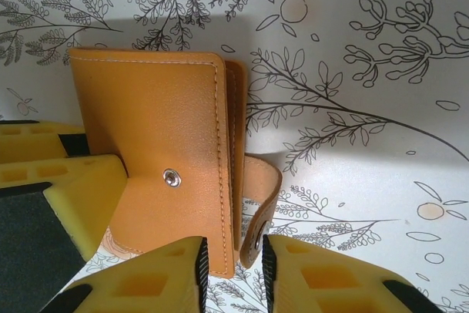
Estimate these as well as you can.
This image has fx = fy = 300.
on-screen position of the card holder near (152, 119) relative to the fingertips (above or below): Above.
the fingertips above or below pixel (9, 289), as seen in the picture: Above.
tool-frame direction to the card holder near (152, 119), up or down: Up.
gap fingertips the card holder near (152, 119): 6 cm.
